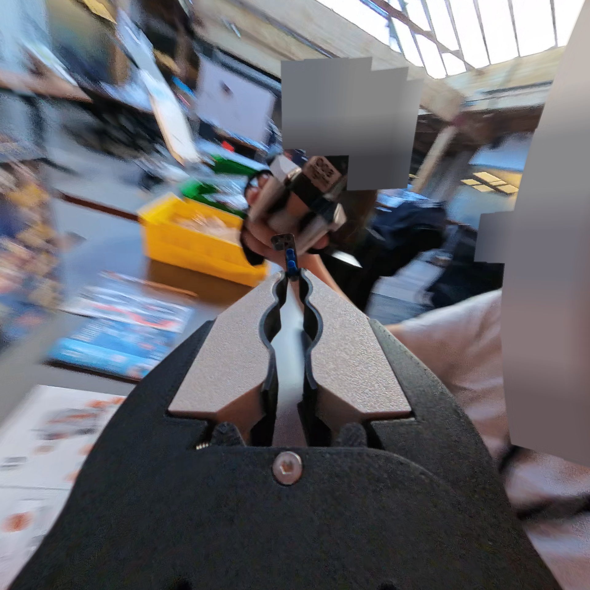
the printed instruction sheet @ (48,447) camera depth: 24.9 centimetres.
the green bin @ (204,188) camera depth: 94.3 centimetres.
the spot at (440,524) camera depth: 4.3 centimetres.
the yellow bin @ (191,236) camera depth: 54.8 centimetres.
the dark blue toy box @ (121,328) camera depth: 39.2 centimetres.
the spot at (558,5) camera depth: 373.1 centimetres.
